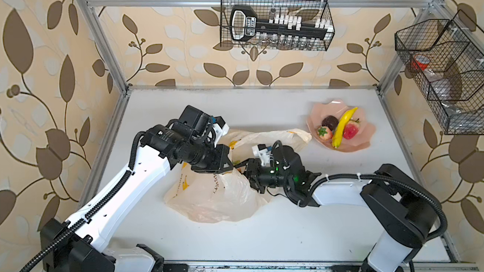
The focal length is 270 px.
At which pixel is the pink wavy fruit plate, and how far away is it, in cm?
(317, 112), 109.4 cm
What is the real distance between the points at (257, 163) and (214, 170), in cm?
17.3
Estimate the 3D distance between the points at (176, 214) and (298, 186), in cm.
41.3
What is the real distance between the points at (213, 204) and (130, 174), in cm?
32.3
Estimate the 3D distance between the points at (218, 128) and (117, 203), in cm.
31.8
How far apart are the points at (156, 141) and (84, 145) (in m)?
0.60
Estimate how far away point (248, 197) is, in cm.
71.6
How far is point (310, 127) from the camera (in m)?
1.05
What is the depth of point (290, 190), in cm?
70.9
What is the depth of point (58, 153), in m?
0.83
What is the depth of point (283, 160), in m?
0.68
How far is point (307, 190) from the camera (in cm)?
66.9
